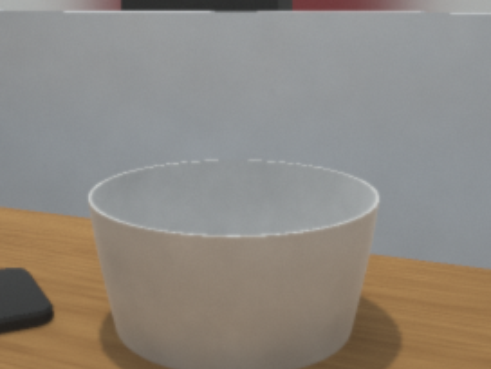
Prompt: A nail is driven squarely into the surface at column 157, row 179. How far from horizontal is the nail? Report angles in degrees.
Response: 7°

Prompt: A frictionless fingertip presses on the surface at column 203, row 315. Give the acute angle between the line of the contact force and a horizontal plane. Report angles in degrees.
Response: 10°

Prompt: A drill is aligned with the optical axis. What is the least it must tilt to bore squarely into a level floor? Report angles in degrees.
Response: 76°

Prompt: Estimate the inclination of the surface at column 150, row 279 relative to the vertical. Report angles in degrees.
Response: 9°

